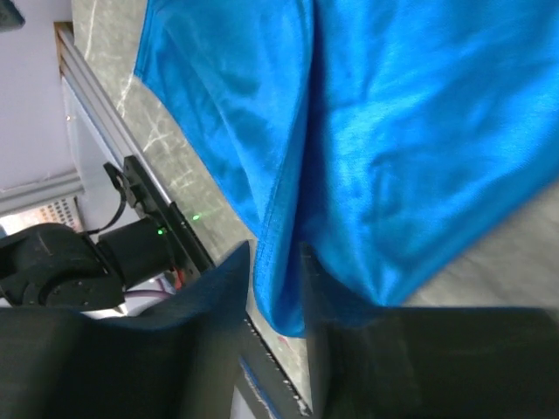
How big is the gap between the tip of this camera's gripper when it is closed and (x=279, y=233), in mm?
22

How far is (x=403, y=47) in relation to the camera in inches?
5.10

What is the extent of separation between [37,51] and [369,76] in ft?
1.547

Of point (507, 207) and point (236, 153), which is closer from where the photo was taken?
point (507, 207)

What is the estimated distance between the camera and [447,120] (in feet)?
0.418

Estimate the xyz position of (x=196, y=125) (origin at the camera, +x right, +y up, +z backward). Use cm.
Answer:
(-6.8, 6.2, -25.9)

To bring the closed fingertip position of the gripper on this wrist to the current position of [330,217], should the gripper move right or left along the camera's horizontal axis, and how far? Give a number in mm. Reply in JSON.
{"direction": "right", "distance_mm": 30}

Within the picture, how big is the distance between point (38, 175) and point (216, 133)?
51.4 centimetres

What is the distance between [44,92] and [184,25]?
0.384m

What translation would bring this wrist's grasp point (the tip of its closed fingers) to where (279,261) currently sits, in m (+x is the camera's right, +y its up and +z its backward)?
(0.002, -0.008, -0.024)

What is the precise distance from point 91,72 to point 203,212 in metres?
0.240

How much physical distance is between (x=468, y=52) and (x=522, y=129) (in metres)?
0.031

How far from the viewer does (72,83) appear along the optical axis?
0.453 m

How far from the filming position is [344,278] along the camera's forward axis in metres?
0.196

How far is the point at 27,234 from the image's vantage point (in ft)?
0.974

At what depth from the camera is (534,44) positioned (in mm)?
102

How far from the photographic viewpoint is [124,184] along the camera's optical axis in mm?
395

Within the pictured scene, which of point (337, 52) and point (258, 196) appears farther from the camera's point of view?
point (258, 196)

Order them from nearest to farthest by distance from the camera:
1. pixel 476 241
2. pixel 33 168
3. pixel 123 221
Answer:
pixel 476 241 < pixel 123 221 < pixel 33 168

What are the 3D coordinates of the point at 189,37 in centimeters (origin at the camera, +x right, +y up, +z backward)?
(-6.2, 10.8, -21.7)

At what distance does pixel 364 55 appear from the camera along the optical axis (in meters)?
0.142

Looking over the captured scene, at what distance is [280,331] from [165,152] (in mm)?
217

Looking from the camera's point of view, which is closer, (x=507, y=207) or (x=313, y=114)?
(x=507, y=207)

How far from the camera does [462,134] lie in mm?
126

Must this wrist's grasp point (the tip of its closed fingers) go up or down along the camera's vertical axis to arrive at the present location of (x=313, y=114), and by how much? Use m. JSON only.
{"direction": "up", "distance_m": 0.065}

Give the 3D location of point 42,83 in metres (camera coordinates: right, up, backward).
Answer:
(-0.334, 0.170, -0.465)

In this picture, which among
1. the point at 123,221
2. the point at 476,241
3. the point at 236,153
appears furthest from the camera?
the point at 123,221
